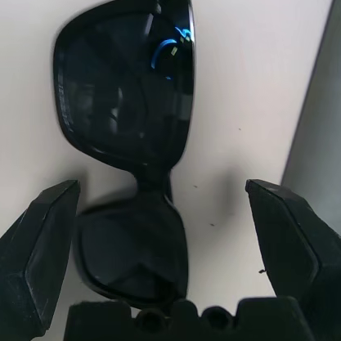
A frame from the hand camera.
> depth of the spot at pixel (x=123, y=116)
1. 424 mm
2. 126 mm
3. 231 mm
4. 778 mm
2. 126 mm
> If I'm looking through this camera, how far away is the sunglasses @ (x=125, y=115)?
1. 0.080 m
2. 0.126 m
2. 0.126 m
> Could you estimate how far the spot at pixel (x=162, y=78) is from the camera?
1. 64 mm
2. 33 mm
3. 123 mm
3. 123 mm
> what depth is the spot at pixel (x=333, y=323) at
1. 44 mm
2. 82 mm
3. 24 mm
2. 82 mm
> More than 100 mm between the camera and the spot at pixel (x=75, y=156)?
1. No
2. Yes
2. Yes
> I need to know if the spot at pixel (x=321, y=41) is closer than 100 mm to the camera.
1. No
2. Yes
1. No
